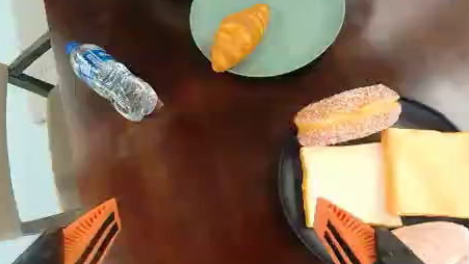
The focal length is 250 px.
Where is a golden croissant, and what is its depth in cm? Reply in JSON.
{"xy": [239, 33], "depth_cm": 37.3}
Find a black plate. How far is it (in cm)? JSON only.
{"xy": [417, 116], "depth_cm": 34.2}
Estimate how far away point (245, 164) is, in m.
0.375
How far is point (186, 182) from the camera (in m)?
0.382
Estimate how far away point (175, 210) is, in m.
0.374
